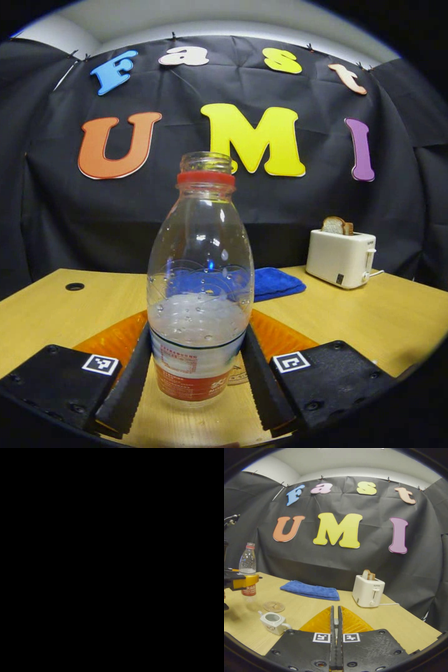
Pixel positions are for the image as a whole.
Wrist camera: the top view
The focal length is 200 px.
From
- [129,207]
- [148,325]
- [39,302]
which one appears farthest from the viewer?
[129,207]

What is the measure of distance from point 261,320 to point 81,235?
593mm

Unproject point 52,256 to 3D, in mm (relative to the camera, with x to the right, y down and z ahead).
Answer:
(-573, 127, 471)

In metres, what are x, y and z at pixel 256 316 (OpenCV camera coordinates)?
(0.024, 0.071, 0.120)

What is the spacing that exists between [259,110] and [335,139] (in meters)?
0.307

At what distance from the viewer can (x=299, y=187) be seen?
23.38 inches

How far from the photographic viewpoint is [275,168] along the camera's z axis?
581 millimetres

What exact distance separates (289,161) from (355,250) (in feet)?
1.197

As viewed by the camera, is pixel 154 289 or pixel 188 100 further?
pixel 188 100

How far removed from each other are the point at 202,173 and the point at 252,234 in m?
0.506

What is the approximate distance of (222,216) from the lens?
95 millimetres

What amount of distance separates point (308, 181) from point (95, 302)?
70.3 cm

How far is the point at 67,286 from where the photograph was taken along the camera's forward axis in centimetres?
35.0

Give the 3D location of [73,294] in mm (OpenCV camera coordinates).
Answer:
(-333, 185, 320)

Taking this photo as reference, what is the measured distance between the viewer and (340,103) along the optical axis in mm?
551

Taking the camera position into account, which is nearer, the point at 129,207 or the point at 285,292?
the point at 285,292

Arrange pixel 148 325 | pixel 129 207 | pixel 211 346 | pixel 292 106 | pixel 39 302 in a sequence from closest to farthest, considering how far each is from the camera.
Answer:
1. pixel 211 346
2. pixel 148 325
3. pixel 39 302
4. pixel 129 207
5. pixel 292 106

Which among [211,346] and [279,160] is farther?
[279,160]

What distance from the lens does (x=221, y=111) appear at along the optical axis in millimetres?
555

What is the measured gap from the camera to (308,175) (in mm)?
595

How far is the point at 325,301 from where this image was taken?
1.236 feet

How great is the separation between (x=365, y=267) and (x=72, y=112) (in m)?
1.128

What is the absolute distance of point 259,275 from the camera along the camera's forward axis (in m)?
0.496
